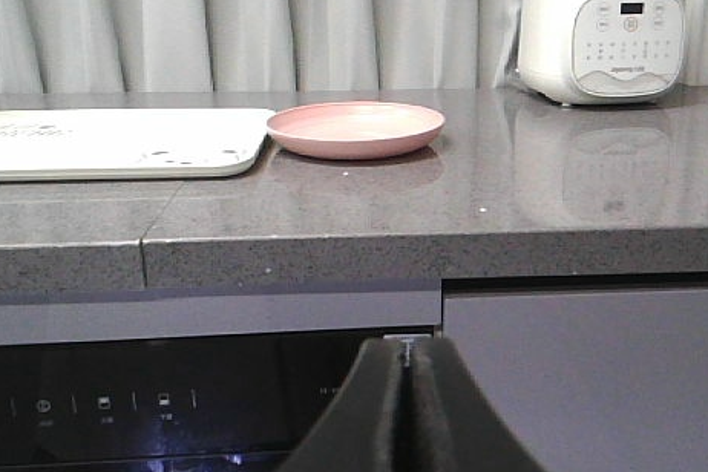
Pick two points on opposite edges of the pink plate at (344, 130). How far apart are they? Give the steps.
Physical size ≈ 17.9 cm
Edges: (268, 130), (439, 130)
Apparent size = 439 - 268 = 171 px
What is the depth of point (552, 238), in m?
0.59
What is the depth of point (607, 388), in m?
0.65
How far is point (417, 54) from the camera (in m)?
1.19
